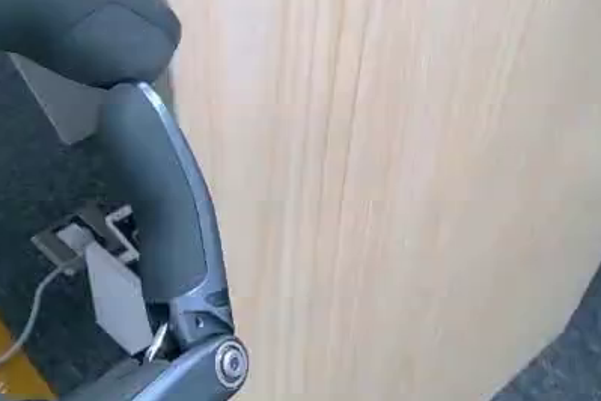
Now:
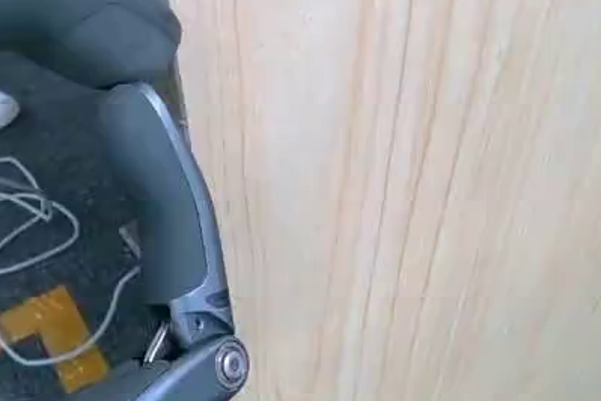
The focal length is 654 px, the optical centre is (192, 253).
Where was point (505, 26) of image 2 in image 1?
out of view
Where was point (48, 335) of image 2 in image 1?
out of view
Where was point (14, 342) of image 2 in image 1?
out of view
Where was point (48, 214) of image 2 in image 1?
out of view
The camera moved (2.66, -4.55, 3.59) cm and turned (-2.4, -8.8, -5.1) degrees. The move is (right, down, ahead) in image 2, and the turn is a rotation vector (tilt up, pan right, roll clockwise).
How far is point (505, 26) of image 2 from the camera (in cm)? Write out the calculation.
Match in image 1: out of view, so can't triangulate
Depth ≈ 17.0 cm
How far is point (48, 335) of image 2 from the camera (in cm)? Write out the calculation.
Match in image 1: out of view, so can't triangulate
Depth ≈ 90.1 cm
